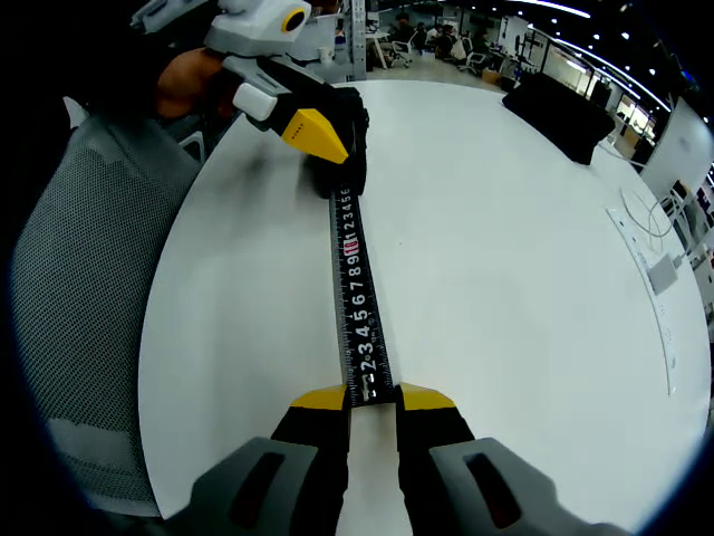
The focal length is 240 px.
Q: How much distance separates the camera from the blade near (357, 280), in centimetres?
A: 14.4 cm
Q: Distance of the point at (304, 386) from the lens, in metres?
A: 0.125 m
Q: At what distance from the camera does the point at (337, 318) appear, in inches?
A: 5.6 in
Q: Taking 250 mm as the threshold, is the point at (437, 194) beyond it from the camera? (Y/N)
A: N
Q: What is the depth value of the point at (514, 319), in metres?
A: 0.140 m
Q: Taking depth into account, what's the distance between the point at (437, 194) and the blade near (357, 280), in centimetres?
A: 11.7 cm
